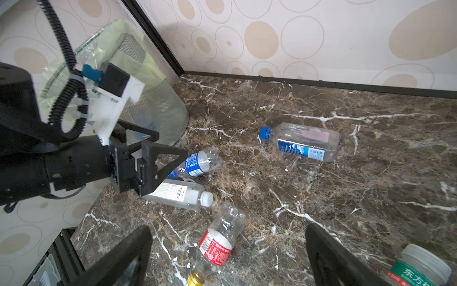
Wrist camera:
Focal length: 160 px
Would moving the gripper 40 centimetres in its pointing direction leave it still before the frosted white-labelled bottle at 180,194? Yes or no?
Answer: No
How far must the fingertips go to be at the blue label at 291,148 in cm? A rough figure will do. Spell it out.
Answer: Twenty-nine centimetres
how much left or right till im lined up with the frosted white-labelled bottle at 180,194
Report lengths in cm. A rough figure will do. Spell it out.
Answer: Eleven centimetres to the left
